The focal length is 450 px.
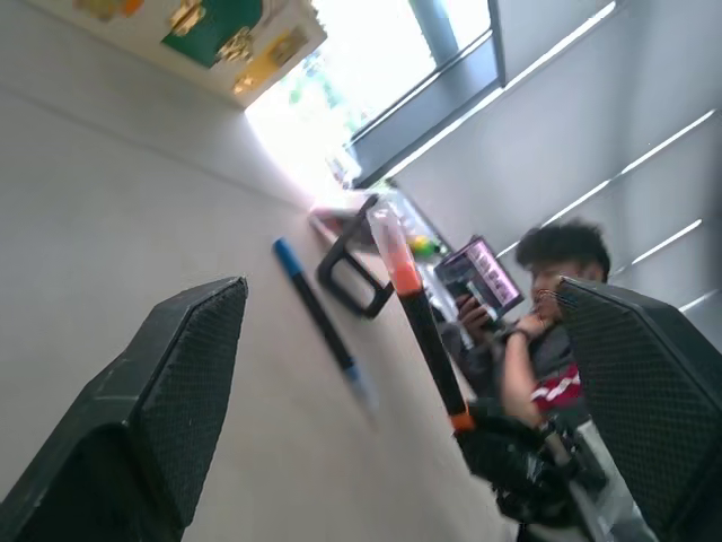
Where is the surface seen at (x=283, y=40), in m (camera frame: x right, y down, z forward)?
(-0.080, -0.228, 0.443)

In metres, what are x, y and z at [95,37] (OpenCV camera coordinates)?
(-0.177, -0.152, 0.292)

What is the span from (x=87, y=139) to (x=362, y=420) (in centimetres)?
23.1

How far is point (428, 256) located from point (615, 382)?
13.36 inches

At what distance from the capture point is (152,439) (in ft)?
0.198

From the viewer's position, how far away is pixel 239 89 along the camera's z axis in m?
0.478

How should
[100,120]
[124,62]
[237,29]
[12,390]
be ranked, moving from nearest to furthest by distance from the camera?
1. [12,390]
2. [100,120]
3. [124,62]
4. [237,29]

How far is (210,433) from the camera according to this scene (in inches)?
3.10

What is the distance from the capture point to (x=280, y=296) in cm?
31.4

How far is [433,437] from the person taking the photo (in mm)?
393

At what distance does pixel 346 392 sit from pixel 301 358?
47mm

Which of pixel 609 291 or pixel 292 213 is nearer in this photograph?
pixel 609 291

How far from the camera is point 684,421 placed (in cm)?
6.2

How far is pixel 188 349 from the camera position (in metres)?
0.071

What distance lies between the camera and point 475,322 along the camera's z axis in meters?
0.996

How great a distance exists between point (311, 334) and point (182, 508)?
0.826 ft

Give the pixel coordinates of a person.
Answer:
[552,326]

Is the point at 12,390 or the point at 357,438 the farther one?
the point at 357,438
